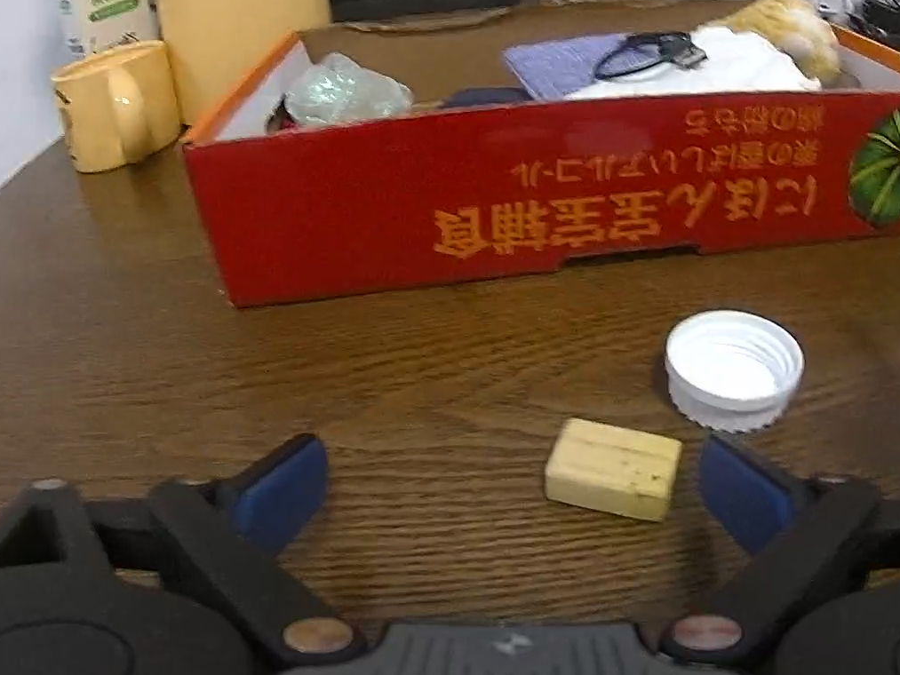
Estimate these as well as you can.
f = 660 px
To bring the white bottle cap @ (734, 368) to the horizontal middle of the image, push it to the left.
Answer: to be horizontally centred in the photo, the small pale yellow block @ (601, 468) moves left.
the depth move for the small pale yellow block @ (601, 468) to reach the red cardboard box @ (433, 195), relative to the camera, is farther
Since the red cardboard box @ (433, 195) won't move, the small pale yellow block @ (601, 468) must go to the left in the image to meet it.
